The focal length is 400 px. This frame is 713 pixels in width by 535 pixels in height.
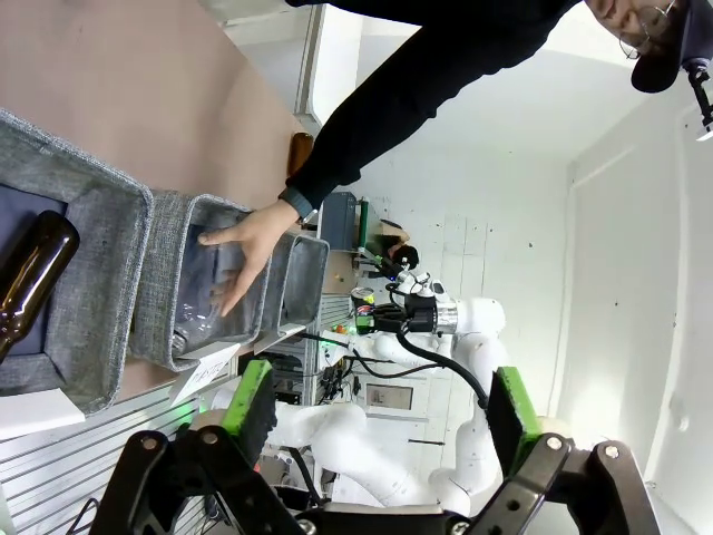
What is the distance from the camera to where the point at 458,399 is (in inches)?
132.91

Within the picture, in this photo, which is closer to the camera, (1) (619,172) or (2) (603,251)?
(1) (619,172)

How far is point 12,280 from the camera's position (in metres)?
0.258

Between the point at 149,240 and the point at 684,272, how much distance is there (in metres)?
2.363

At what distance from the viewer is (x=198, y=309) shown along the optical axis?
2.144 ft

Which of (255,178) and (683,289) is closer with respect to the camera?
(255,178)

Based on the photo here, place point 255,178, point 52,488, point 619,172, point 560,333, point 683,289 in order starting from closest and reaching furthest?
point 52,488 → point 255,178 → point 683,289 → point 619,172 → point 560,333

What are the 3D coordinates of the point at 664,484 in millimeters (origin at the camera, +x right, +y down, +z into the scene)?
(1668, 1141, 1500)

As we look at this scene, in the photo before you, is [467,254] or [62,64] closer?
[62,64]

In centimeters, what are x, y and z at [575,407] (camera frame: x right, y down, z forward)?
(188.2, 115.1, 299.0)

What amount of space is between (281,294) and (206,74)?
448 mm

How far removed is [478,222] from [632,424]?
93.19 inches

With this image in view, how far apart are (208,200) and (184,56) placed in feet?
0.833

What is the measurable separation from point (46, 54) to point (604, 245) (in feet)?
11.066

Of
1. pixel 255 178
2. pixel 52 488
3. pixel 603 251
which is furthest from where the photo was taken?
pixel 603 251

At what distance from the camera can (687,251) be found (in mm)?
1640

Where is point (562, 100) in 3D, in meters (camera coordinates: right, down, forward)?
(1.417, -1.188, 2.360)

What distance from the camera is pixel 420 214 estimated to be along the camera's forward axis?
154.37 inches

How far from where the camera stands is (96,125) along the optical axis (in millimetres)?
377

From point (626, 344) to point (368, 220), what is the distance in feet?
6.289

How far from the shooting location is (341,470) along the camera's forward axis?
876mm

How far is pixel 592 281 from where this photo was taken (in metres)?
2.961

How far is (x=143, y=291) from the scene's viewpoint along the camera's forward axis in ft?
1.444
